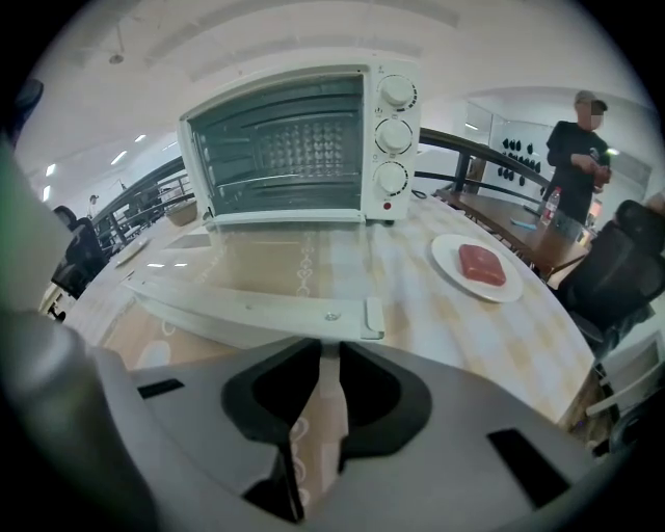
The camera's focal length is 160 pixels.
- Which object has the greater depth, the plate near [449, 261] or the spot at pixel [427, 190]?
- the spot at pixel [427, 190]
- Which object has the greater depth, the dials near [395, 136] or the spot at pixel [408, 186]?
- the spot at pixel [408, 186]
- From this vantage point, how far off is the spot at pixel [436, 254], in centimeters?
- 20.3 centimeters
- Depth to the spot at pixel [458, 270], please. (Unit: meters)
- 0.181 meters
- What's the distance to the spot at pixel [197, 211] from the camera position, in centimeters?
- 42.5 centimeters
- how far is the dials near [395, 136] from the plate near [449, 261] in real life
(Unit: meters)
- 0.191 meters
